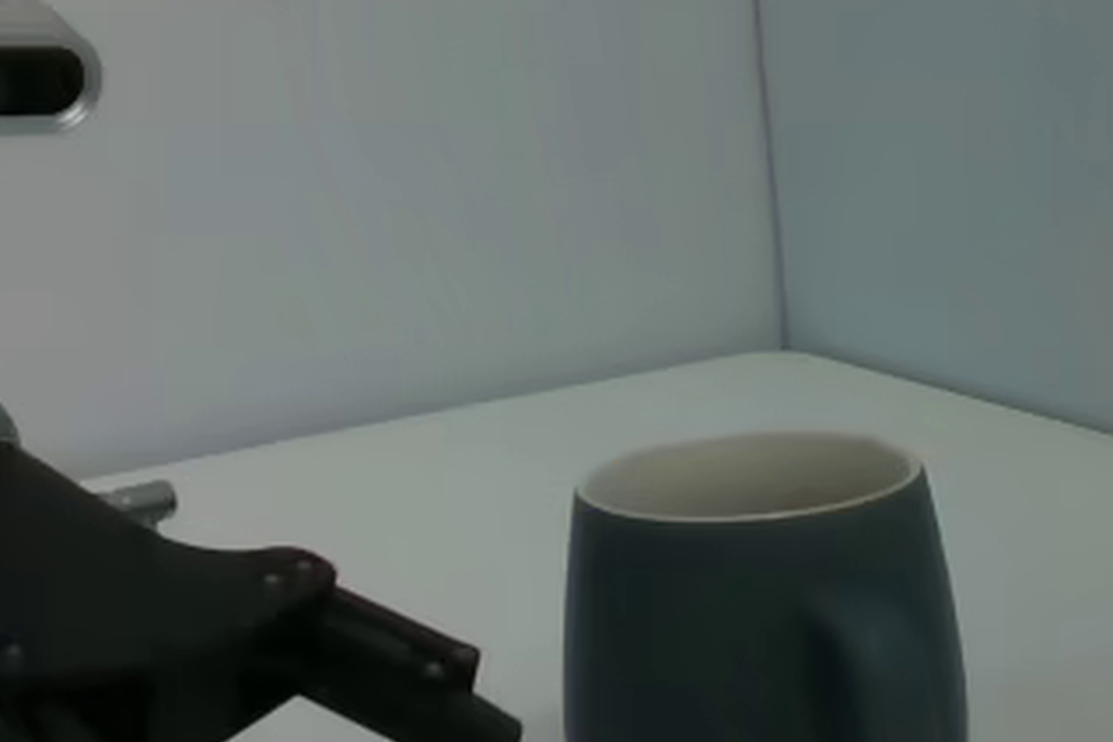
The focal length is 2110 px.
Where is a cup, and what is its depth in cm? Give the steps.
Pixel: (757, 659)
Endpoints: (565, 668), (960, 668)
Size in pixels = 960 - 565 = 395 px
Physical size ≈ 8.7 cm
Depth = focal length * physical size / size in pixels = 2110 * 8.7 / 395 = 46.5 cm
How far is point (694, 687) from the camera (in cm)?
44.7
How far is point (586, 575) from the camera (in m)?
0.467
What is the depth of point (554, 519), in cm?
76.1
